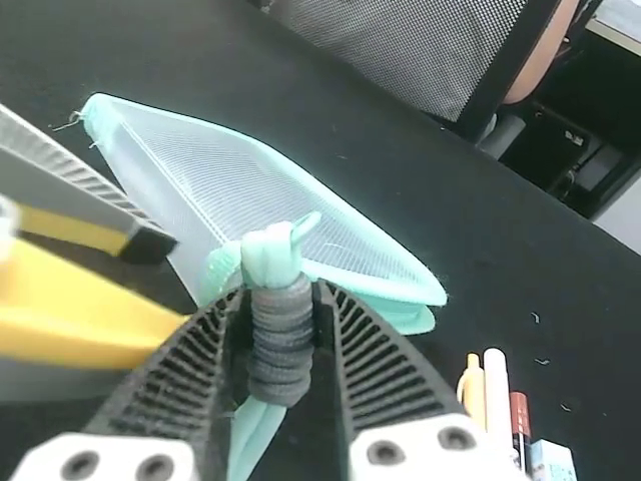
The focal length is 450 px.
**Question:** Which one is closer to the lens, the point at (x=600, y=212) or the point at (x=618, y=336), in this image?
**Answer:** the point at (x=618, y=336)

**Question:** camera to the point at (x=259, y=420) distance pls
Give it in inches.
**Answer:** roughly 4.8 inches

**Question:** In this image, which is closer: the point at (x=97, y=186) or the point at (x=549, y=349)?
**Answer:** the point at (x=97, y=186)

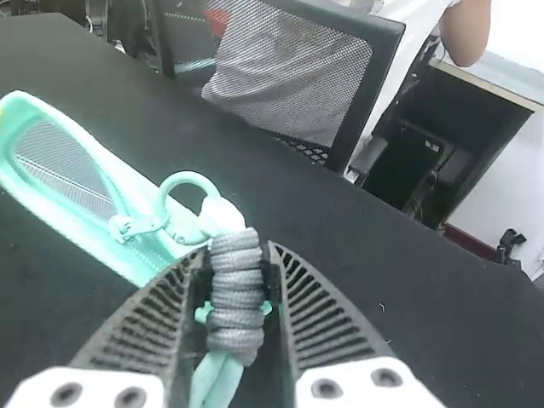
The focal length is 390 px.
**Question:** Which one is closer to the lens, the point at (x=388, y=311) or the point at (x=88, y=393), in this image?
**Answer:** the point at (x=88, y=393)

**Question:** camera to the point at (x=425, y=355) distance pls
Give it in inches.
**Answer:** roughly 12.9 inches

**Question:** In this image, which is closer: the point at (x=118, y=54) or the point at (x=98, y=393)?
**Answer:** the point at (x=98, y=393)

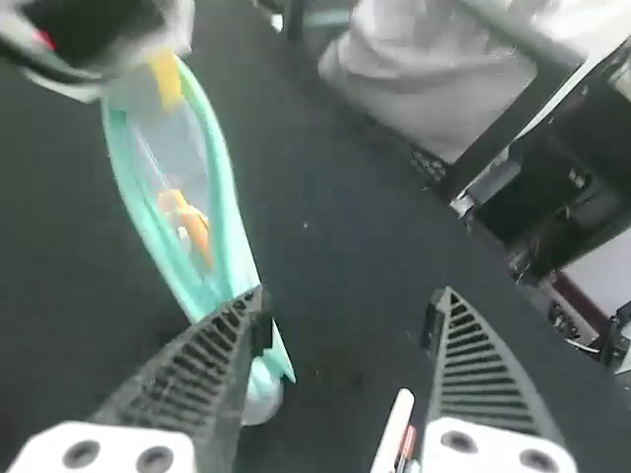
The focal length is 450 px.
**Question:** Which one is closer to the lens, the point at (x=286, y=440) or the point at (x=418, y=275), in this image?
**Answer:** the point at (x=286, y=440)

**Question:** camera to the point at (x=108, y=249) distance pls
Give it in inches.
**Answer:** roughly 13.1 inches

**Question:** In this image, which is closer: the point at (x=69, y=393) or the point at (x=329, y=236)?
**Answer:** the point at (x=69, y=393)

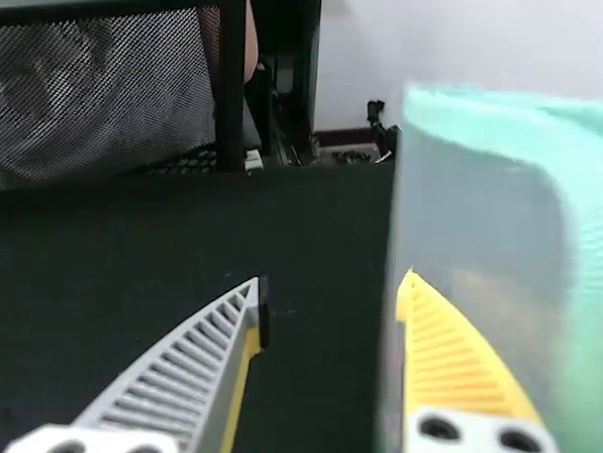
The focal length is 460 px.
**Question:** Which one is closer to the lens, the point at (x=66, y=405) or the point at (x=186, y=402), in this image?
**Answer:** the point at (x=186, y=402)

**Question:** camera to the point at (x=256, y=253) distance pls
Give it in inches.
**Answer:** roughly 15.5 inches

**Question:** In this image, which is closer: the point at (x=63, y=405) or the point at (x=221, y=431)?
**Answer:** the point at (x=221, y=431)

